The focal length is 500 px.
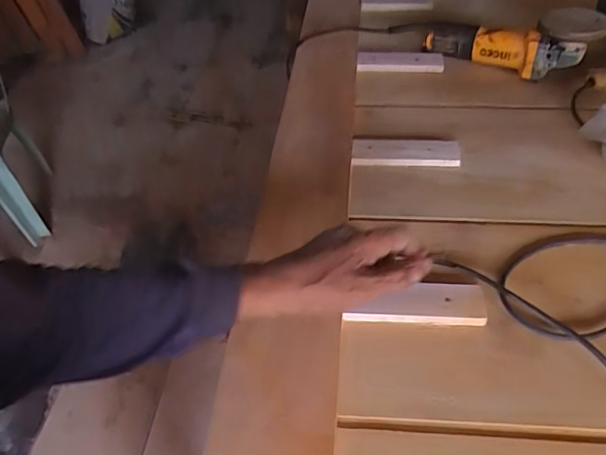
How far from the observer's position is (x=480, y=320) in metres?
0.515

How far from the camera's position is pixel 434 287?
535 mm

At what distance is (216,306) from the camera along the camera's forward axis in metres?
0.419

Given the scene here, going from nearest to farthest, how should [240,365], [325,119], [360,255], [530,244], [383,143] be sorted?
[360,255]
[240,365]
[530,244]
[383,143]
[325,119]

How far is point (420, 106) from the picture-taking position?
31.70 inches

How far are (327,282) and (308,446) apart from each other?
144 mm

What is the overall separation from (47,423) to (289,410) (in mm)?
1247

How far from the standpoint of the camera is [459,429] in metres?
0.444

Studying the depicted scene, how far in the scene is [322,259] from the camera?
1.411 feet

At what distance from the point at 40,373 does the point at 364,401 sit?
27.5cm

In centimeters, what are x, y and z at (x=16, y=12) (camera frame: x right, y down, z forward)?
(-133.4, -100.3, 246.0)

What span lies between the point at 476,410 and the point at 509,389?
0.043m

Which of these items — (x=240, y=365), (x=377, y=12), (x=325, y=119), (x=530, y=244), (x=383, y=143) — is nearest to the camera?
(x=240, y=365)

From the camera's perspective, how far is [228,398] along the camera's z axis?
0.463 m

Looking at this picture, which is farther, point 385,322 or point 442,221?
point 442,221

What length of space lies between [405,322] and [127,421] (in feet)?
3.799

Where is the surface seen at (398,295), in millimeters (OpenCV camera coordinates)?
(102, 73, 529)

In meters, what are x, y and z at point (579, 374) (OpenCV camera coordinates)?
(0.266, 0.141, 0.468)

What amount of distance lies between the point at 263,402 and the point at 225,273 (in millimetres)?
128

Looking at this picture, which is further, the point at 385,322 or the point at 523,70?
the point at 523,70

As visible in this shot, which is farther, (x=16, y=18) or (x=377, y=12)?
(x=16, y=18)

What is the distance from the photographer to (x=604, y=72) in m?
0.744

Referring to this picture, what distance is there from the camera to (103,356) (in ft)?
1.375
